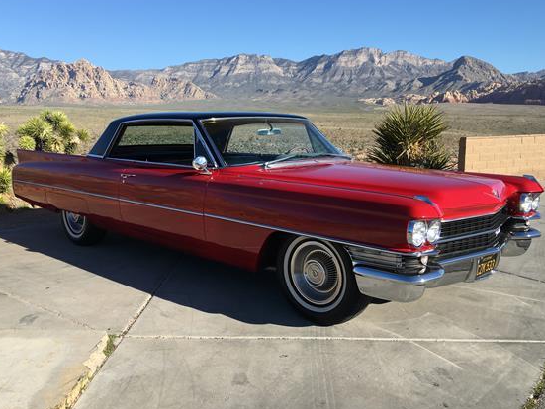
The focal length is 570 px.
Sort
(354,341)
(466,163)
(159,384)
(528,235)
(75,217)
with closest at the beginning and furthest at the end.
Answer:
(159,384)
(354,341)
(528,235)
(75,217)
(466,163)

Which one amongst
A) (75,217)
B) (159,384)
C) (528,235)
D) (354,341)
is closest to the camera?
(159,384)

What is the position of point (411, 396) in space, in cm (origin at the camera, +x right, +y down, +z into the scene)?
(76, 105, 309)

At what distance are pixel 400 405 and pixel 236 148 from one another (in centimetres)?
272

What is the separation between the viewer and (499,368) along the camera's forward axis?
3.43 m

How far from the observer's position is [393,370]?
11.1 feet

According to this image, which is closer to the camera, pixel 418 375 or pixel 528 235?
pixel 418 375

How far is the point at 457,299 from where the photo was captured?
4585 millimetres

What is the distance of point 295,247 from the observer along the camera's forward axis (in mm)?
4026

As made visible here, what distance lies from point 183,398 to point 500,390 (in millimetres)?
1766

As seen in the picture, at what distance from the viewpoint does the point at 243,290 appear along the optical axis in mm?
4713

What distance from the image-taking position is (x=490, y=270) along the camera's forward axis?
407 cm

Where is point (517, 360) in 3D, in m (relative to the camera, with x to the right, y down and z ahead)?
(1.53, 0.97, 3.54)

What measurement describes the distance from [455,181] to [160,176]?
2402mm

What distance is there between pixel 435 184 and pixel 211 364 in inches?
75.2

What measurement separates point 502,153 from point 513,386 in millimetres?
9205

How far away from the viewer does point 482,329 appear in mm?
3998

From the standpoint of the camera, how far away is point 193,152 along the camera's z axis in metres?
4.85

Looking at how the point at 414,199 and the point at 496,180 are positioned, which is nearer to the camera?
the point at 414,199

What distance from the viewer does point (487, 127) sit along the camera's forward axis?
43.6 meters

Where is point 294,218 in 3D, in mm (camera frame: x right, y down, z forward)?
(147, 97, 3832)

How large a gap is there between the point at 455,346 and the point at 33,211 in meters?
6.98

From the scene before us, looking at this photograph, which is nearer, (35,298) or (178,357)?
(178,357)
